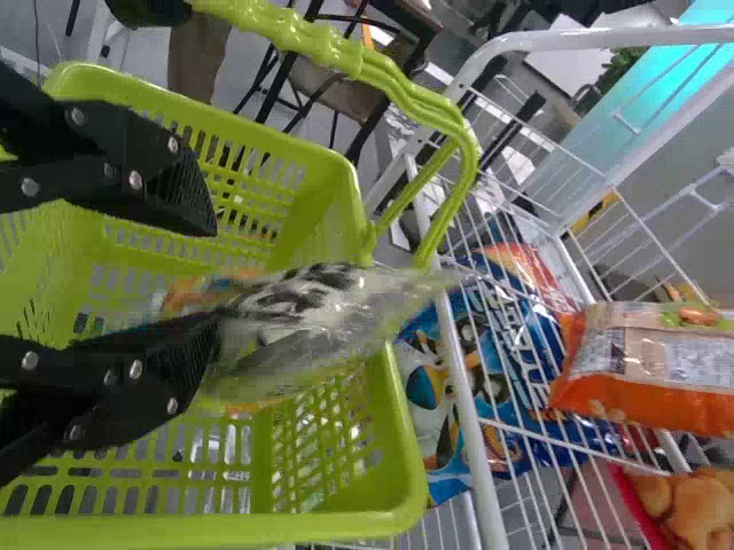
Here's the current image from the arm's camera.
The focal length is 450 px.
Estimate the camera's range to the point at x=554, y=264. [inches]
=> 22.8 inches
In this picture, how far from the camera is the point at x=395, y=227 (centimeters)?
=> 230.8 centimeters
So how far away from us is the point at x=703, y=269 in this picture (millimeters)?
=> 1529 millimeters
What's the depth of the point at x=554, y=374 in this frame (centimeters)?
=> 45.9 centimeters
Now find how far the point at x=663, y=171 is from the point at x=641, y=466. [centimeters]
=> 178.9 centimeters
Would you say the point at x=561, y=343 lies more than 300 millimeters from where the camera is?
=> Yes
